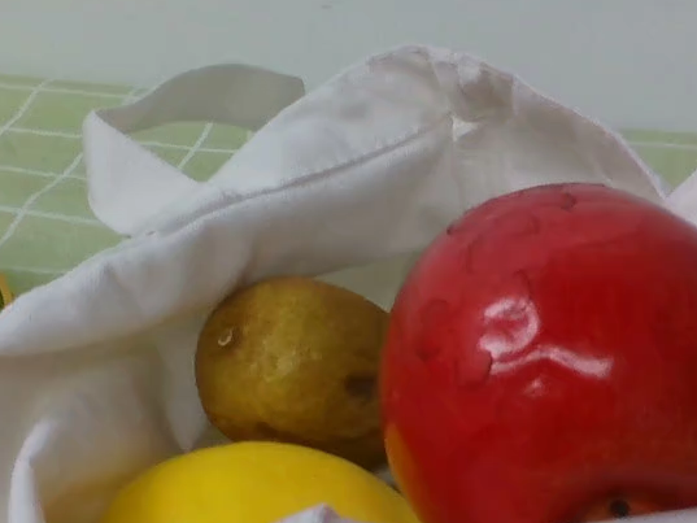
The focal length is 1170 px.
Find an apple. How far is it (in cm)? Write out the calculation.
Pixel: (580, 353)
Opposite edges: (547, 186), (602, 519)
Span in the image = √((602 − 547)² + (519 − 186)²) = 338 px
Physical span ≈ 6.9 cm
Depth = focal length × physical span ÷ span in the image = 1170 × 6.9 ÷ 338 = 23.9 cm
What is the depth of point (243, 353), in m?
0.295
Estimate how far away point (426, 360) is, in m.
0.233
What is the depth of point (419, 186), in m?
0.334
